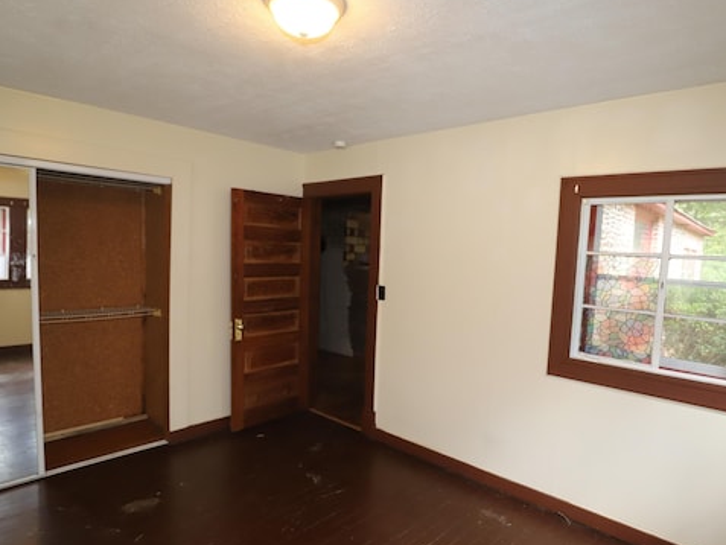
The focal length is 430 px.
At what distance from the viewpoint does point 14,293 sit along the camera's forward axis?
221 inches

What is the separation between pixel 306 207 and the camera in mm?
3972

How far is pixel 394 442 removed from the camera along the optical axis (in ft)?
11.1

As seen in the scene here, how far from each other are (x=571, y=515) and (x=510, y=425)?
0.61 meters

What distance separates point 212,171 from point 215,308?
1.13 meters

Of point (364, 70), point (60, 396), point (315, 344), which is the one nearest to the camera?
point (364, 70)

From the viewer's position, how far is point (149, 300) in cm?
373

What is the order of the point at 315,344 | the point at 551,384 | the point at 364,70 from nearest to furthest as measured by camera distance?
1. the point at 364,70
2. the point at 551,384
3. the point at 315,344

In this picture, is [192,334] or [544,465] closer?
[544,465]

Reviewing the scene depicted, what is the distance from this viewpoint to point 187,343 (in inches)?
139

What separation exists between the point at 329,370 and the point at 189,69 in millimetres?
4126

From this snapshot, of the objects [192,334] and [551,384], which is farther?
[192,334]

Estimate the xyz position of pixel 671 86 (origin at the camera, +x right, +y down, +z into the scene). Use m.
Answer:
(1.56, -0.94, 2.09)

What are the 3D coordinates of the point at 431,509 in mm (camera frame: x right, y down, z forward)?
(431, 1475, 2553)

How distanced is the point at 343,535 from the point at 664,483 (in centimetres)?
176

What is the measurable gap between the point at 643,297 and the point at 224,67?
255 centimetres

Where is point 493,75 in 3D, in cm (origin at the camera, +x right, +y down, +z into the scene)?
(65, -97, 211)

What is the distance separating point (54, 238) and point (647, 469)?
426 centimetres

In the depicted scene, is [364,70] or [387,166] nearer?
[364,70]

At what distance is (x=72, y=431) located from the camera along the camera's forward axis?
3.49 meters

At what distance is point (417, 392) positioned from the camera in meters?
3.27

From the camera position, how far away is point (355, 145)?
3.66 meters

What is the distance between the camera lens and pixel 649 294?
7.48 feet
